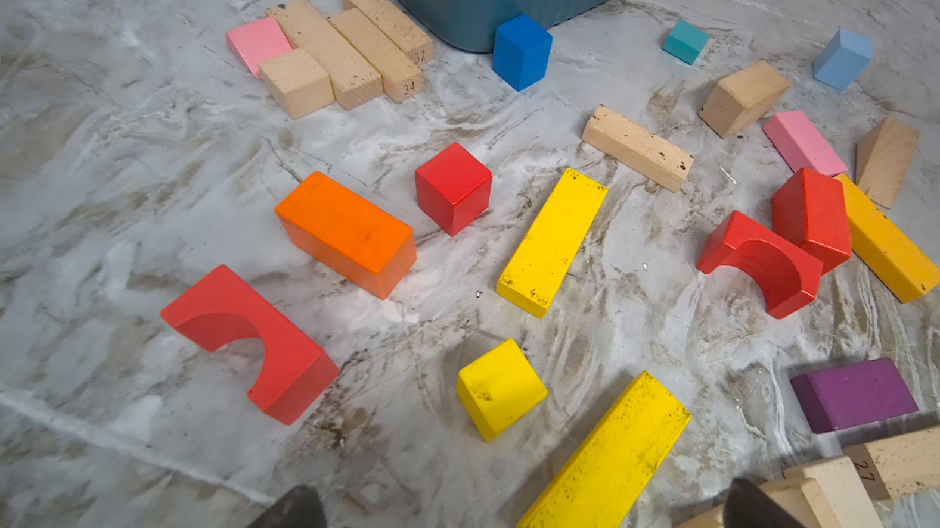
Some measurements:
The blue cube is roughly 4.2 centimeters across.
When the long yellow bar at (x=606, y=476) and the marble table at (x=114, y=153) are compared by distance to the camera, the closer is the long yellow bar.
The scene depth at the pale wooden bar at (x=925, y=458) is 20.2 centimeters.
